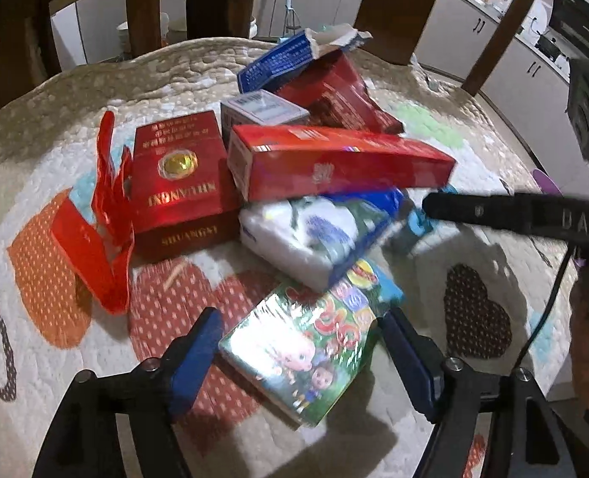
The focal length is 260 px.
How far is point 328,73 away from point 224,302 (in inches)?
6.19

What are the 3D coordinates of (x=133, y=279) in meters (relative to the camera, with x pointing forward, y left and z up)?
(0.119, 0.087, -0.021)

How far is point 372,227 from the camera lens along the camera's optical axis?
111mm

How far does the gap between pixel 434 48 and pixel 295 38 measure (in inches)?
78.39

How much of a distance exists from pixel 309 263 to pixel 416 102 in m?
0.304

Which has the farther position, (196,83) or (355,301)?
(196,83)

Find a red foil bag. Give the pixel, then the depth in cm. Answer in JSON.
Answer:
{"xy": [339, 93], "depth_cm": 14.8}

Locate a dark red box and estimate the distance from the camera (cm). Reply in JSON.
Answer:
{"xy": [179, 182], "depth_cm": 12.1}

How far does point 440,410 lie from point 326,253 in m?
0.068

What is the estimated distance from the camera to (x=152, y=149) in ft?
0.427

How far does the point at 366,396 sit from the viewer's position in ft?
0.365

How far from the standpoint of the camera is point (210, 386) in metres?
0.102

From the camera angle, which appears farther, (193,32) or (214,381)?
(193,32)

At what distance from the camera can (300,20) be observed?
3.529 feet

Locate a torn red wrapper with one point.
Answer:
(103, 232)

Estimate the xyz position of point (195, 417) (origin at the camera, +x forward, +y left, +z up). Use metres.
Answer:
(0.093, 0.047, -0.083)

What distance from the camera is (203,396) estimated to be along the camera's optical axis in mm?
99

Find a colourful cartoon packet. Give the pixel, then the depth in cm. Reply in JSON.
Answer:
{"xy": [309, 338], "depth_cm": 10.3}

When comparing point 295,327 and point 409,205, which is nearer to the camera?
point 295,327

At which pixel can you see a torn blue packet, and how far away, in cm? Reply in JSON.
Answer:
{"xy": [280, 64], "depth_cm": 15.7}

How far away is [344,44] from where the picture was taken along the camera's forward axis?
0.140 meters

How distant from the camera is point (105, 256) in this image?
9.4 centimetres

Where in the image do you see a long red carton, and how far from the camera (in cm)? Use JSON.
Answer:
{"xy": [339, 165], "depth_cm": 11.1}
